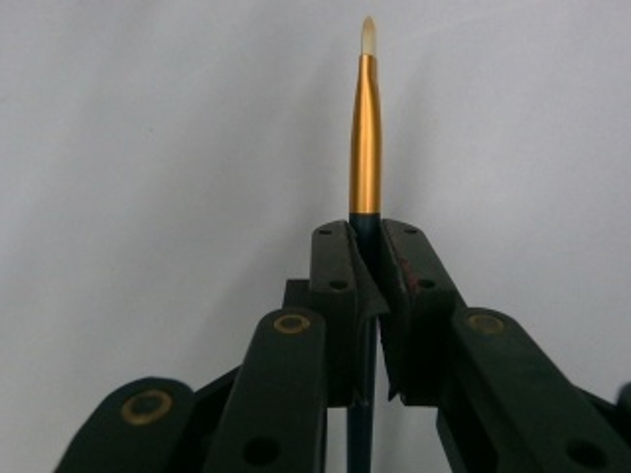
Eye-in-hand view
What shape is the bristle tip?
Narrow with a rounded point
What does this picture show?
A dark robotic gripper is holding a slim paintbrush with a gold-colored ferrule over a plain pale surface.
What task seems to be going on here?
Gripping a paintbrush
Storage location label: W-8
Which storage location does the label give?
The label gives storage location W-8.
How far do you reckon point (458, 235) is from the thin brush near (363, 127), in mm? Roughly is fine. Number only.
47
